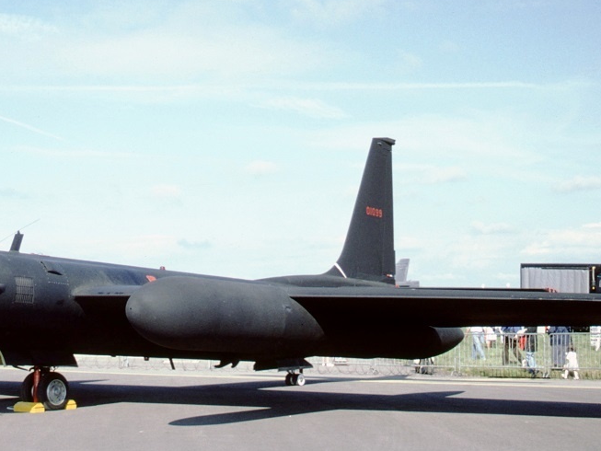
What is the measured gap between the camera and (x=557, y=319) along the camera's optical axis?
15205mm

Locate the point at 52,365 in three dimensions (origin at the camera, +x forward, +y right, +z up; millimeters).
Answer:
(14628, -4051, -2310)

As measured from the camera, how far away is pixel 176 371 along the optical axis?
2875 centimetres

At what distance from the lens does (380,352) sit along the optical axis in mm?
16646

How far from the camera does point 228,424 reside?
12647mm

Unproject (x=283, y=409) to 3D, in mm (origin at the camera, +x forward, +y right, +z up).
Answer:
(15121, -288, -3021)

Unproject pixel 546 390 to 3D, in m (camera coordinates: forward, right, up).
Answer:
(21.74, 5.41, -3.76)

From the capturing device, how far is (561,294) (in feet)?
46.7

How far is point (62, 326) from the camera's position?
571 inches

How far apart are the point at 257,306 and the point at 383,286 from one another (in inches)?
190

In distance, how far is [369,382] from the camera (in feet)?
78.1

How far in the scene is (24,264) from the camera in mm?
14231

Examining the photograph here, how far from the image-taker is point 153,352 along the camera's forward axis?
638 inches
